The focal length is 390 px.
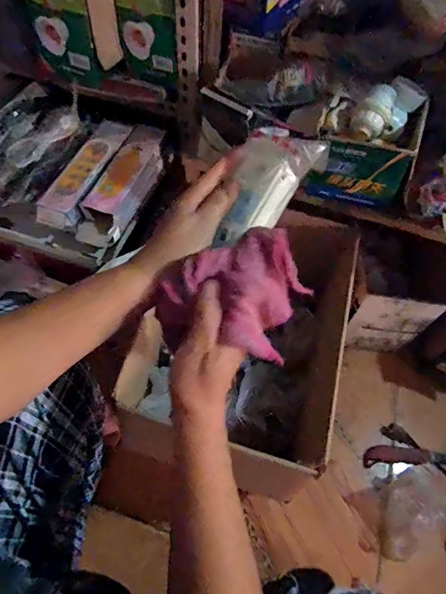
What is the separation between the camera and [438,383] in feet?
2.700

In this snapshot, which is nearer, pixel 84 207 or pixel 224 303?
pixel 224 303

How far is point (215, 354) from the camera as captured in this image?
1.010 ft

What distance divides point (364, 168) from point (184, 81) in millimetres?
335

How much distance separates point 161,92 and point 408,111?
0.403 m

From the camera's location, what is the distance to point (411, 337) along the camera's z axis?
79.9cm

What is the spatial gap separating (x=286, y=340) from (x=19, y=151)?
54.3 centimetres

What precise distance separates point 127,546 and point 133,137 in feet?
2.278

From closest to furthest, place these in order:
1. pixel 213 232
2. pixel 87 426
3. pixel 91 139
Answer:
1. pixel 213 232
2. pixel 87 426
3. pixel 91 139

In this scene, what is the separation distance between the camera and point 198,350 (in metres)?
0.308

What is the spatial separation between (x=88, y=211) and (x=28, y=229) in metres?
0.113

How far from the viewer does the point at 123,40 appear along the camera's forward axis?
2.064 ft

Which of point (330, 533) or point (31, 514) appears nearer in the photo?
point (31, 514)

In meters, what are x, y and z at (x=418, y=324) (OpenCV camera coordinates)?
(0.369, 0.052, 0.746)

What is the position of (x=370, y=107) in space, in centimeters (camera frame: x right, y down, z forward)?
(20.8, -26.7, 55.7)

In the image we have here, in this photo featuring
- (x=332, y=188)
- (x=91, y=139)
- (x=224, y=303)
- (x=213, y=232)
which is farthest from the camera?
(x=91, y=139)

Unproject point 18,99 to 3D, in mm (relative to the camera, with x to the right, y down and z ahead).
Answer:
(-331, -320, 638)

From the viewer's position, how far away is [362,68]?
66.8 cm

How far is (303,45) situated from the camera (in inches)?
25.89

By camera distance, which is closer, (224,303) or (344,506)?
(224,303)

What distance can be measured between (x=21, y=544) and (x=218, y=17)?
711mm

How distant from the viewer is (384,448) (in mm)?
754

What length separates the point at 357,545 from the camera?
697mm
